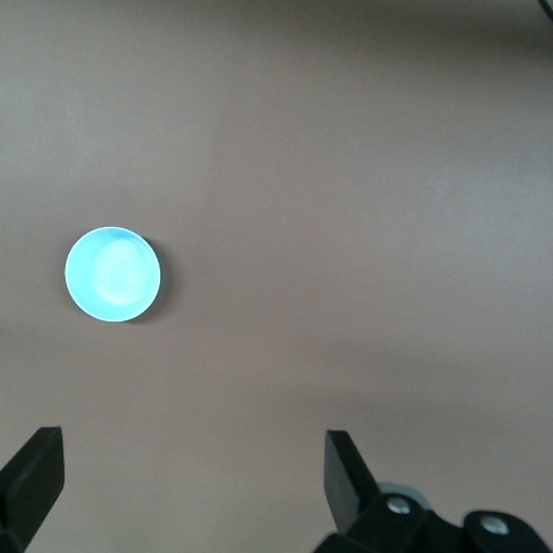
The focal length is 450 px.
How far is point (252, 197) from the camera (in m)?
0.582
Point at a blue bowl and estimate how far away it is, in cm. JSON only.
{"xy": [114, 273], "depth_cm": 59.5}
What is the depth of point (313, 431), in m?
0.618
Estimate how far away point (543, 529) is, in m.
0.625
